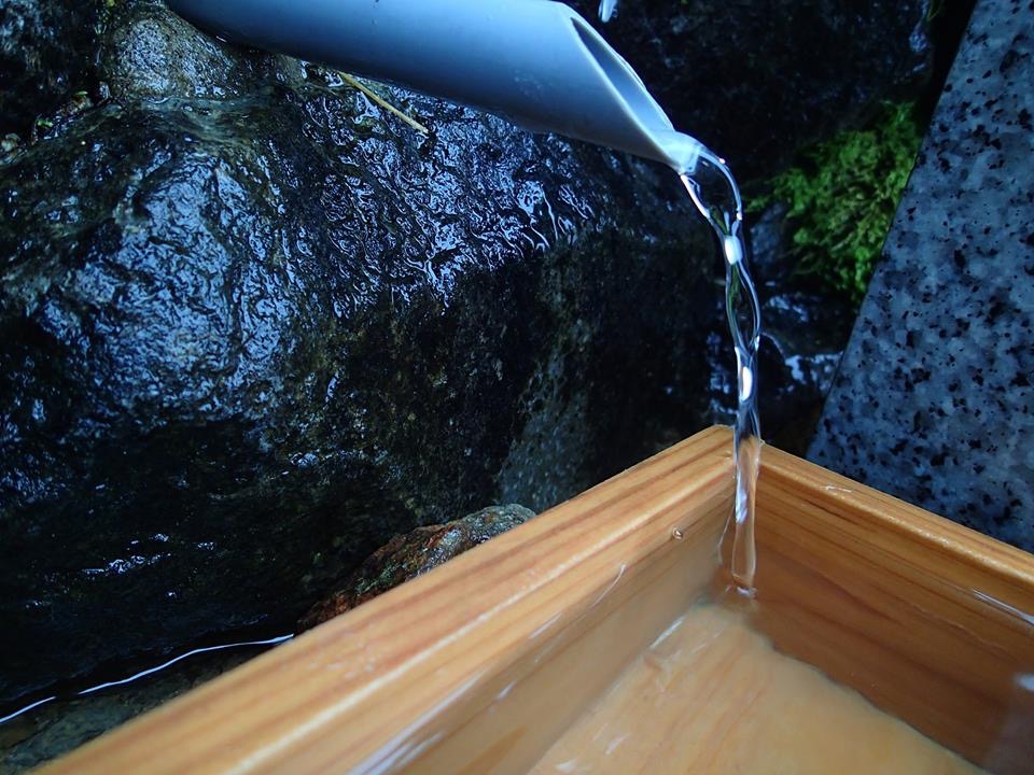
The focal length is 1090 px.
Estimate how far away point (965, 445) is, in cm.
49.9
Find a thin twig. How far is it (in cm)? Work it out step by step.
Location: (383, 102)
Opposite edges: (338, 72), (429, 134)
Size in pixels = sqrt((429 - 338)**2 + (134 - 72)**2) = 110 px
Physical size ~ 5.5 cm
Distance = focal length * physical size / size in pixels = 1090 * 5.5 / 110 = 54.5 cm
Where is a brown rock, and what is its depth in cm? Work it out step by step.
Location: (415, 558)
Opposite edges: (298, 622), (522, 506)
Size in pixels = sqrt((522 - 298)**2 + (622 - 506)**2) = 252 px
Physical size ~ 11.7 cm
Distance = focal length * physical size / size in pixels = 1090 * 11.7 / 252 = 50.6 cm
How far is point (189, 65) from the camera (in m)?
0.520
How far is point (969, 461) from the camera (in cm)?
49.8
